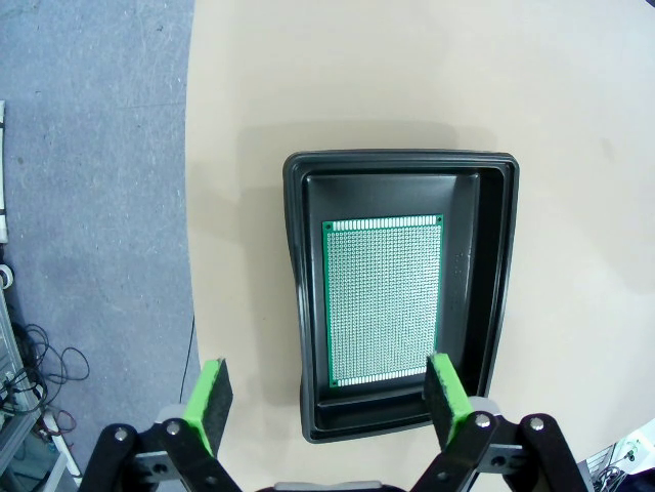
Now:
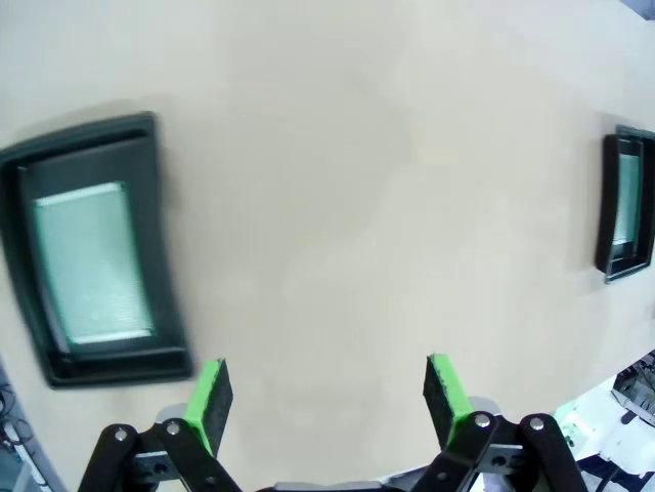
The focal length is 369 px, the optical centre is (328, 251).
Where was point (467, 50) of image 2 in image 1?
out of view
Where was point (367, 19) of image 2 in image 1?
[618, 98]
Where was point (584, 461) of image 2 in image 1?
[638, 475]
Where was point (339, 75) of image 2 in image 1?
[603, 144]
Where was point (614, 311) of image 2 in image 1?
out of view
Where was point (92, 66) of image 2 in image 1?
[419, 77]
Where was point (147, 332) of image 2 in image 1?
[425, 369]
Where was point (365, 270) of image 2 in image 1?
[590, 308]
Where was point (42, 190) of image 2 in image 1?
[345, 210]
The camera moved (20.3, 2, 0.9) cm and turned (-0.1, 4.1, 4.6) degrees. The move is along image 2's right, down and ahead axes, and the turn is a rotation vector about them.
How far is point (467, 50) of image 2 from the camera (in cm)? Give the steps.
Match in image 1: out of view, so can't triangulate
Depth by eye ≈ 27.1 cm
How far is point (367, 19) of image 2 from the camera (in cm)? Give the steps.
Match in image 1: (618, 98)
Lens distortion: too large to triangulate
Depth by eye ≈ 24.5 cm
